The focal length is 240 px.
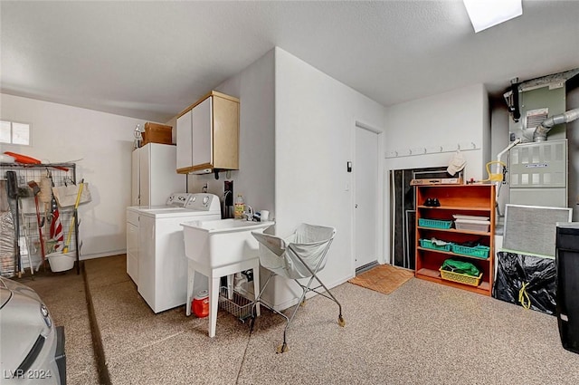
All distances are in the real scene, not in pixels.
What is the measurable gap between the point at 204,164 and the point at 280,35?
4.72 ft

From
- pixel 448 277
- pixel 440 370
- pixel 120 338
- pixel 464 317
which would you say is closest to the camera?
pixel 440 370

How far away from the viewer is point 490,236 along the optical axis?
107 inches

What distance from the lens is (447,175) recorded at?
3.15 metres

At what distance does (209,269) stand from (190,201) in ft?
4.29

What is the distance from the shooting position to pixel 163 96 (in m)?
3.40

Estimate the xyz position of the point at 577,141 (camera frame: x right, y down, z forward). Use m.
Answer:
(3.24, -0.57, 2.72)

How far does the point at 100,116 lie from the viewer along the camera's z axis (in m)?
4.06

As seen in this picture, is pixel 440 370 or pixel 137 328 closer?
pixel 440 370

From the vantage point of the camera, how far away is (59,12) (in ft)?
5.89

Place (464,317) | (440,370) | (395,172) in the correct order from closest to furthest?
(440,370) < (464,317) < (395,172)

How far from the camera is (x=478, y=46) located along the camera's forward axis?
2.23 metres

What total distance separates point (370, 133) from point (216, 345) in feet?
10.7

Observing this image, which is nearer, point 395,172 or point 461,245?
point 461,245

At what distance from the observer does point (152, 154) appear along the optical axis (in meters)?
3.47

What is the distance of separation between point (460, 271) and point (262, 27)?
131 inches

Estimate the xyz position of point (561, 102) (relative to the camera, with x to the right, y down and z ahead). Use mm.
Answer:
(3013, -993, 2682)

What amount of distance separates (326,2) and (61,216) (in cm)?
459

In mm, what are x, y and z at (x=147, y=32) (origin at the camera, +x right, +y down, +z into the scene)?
(-1196, -1344, 2031)

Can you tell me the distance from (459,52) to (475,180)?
1501 mm

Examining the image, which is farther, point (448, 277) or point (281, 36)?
point (448, 277)

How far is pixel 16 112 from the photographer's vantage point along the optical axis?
337 centimetres

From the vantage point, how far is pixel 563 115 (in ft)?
8.38
